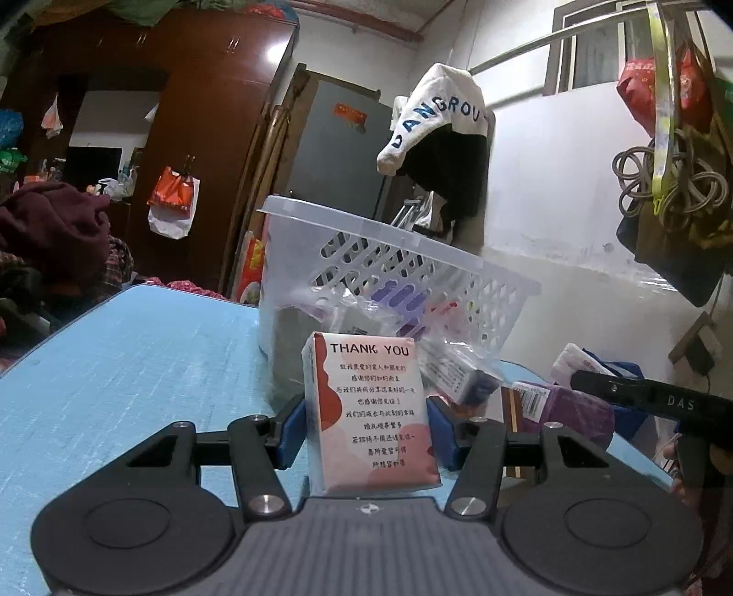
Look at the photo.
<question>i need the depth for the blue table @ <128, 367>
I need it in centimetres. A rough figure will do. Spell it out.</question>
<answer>nineteen centimetres</answer>
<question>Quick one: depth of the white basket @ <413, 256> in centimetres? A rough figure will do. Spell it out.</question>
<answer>twenty-six centimetres</answer>
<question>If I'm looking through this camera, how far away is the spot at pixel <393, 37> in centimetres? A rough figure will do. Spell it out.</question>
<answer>two hundred thirty-eight centimetres</answer>
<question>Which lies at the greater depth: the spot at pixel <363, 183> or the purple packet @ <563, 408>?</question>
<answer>the spot at pixel <363, 183></answer>
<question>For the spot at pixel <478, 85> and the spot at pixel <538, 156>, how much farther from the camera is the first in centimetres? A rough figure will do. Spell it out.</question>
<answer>forty centimetres</answer>
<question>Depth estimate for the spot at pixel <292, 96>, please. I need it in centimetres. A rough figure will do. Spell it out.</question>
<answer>two hundred thirty-nine centimetres</answer>
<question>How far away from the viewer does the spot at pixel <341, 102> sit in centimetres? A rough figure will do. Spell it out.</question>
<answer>two hundred thirty-four centimetres</answer>
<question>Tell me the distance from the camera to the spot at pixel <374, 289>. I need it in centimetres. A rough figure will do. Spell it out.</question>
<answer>twenty-seven centimetres</answer>
